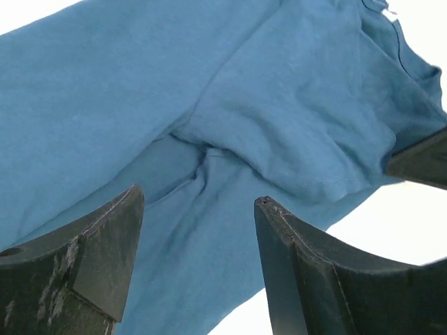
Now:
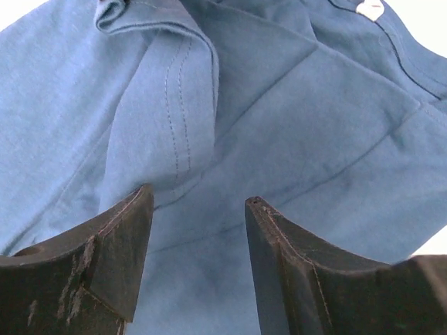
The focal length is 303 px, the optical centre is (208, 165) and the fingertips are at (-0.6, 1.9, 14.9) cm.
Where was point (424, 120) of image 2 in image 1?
[412, 89]
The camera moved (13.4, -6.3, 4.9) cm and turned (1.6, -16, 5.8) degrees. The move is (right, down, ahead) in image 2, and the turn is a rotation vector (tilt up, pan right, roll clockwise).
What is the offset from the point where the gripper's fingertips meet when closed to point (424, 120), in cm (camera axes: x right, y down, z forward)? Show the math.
In image 1: (412, 89)
Lens distortion: small
Without the rotation = (412, 89) rotated by (-1.6, 16, -5.8) degrees = (553, 47)
Parallax in x = 553 - 424 = 129 px
Pixels from centre = 553 - 208 = 345 px
Depth = (focal length * move right - pixels from centre * move ahead) / parallax = (303 * 13.4 - 345 * 4.9) / 129 = (4060.2 - 1690.5) / 129 = 2369.7 / 129 = 18.4 cm
Right of the camera ~ 13.3 cm
Down from the camera ~ -2.8 cm
From the fingertips = (right, down, depth) - fingertips = (13.3, -2.8, 18.4) - (-0.6, 1.9, 14.9) = (13.9, -4.7, 3.5) cm
Would closing now pinch that exact spot? no
